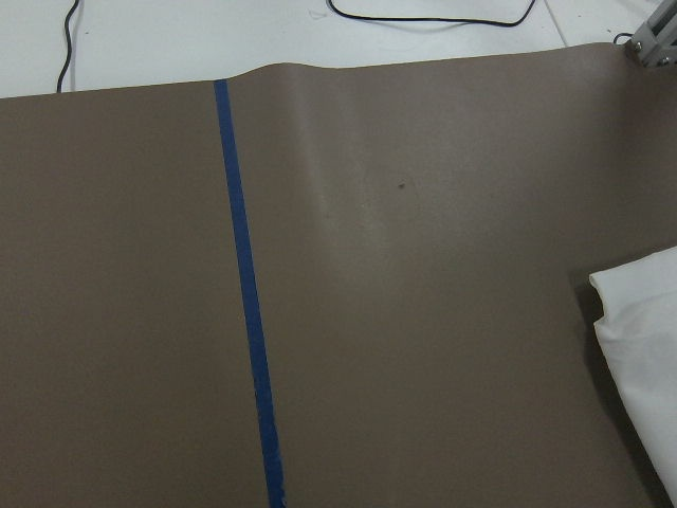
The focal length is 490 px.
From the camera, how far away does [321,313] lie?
0.33 meters

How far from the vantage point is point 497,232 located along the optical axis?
0.36 metres

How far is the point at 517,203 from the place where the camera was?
37.4 cm

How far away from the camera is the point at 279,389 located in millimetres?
306

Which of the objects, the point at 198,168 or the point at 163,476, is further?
the point at 198,168

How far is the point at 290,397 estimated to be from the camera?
30.5cm

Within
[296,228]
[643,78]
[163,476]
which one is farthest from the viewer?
[643,78]

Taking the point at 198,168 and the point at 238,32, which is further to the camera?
the point at 238,32

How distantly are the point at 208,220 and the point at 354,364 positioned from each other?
0.14 m

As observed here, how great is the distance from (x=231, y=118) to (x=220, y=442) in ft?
0.77

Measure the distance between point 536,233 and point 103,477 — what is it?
328 mm

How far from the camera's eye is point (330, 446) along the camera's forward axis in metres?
0.30

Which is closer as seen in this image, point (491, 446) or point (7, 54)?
point (491, 446)

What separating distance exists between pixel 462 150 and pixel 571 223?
9.9cm

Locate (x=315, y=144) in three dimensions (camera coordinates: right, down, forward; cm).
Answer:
(-1.8, -8.6, 37.7)

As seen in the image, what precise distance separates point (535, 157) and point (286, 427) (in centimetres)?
27.9

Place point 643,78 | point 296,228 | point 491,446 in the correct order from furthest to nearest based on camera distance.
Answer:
point 643,78
point 296,228
point 491,446

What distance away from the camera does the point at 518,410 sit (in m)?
0.32

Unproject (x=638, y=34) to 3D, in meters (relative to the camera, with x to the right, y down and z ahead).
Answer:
(0.263, -0.195, 0.429)

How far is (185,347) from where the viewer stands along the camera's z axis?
0.31 meters

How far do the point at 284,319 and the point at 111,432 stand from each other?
121 mm

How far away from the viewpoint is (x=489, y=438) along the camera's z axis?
307mm

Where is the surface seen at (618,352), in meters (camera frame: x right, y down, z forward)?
(0.183, 0.063, 0.322)
